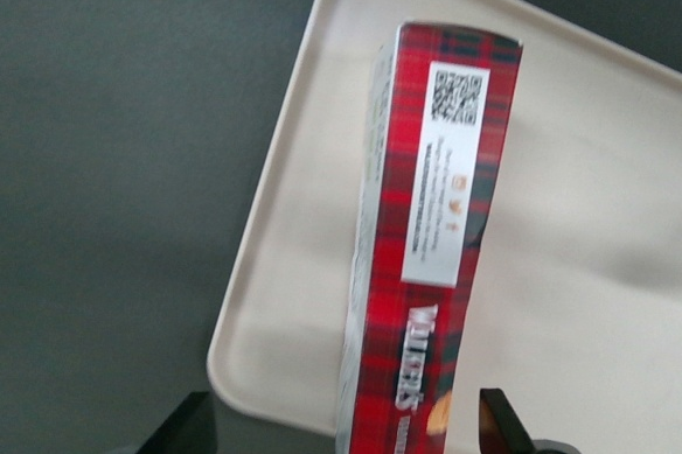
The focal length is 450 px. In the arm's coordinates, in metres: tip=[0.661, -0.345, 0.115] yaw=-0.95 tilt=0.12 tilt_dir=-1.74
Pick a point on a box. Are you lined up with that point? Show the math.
Box: pixel (445, 78)
Where the gripper would land: (339, 292)
Offset right in the picture ≈ 0.035 m
Offset up in the picture ≈ 0.106 m
Picture right, in the arm's axes = (cos(yaw), sin(yaw)) = (cos(-0.95), sin(-0.95)) = (0.582, -0.813)
Picture up, in the arm's axes = (-sin(yaw), cos(yaw)) = (0.813, 0.582)
Move = offset right * picture right + offset up * picture up = 0.035 * (0.582, -0.813) + 0.106 * (0.813, 0.582) = (0.107, 0.033) m
Target = tip + move = (0.661, -0.345) + (0.107, 0.033) = (0.768, -0.312) m
Distance to move = sqrt(0.107^2 + 0.033^2) = 0.112 m
Lined up (within 0.02 m)? 0.112 >= 0.02, so no
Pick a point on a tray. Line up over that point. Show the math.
Tray: pixel (609, 316)
Where the gripper would land: (339, 292)
Offset right in the picture ≈ 0.169 m
Offset up in the picture ≈ -0.025 m
Picture right, in the arm's axes = (cos(yaw), sin(yaw)) = (cos(-0.95), sin(-0.95)) = (0.582, -0.813)
Picture up, in the arm's axes = (-sin(yaw), cos(yaw)) = (0.813, 0.582)
Move = offset right * picture right + offset up * picture up = 0.169 * (0.582, -0.813) + (-0.025) * (0.813, 0.582) = (0.078, -0.152) m
Target = tip + move = (0.661, -0.345) + (0.078, -0.152) = (0.739, -0.497) m
Distance to move = sqrt(0.078^2 + (-0.152)^2) = 0.171 m
Already lined up (within 0.02 m)? 0.171 >= 0.02, so no
